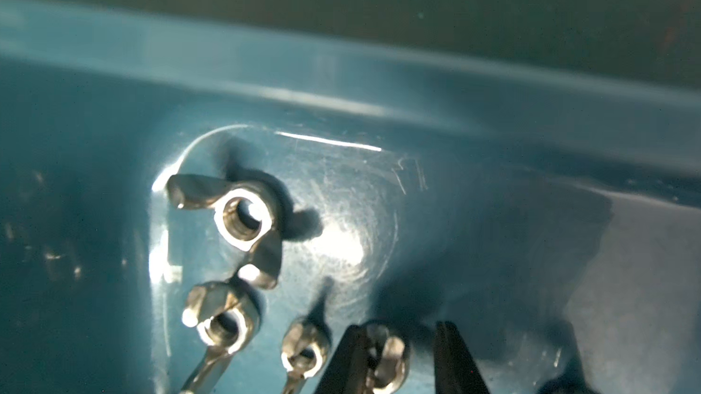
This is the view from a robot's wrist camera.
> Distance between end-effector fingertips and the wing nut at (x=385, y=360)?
0.4 cm
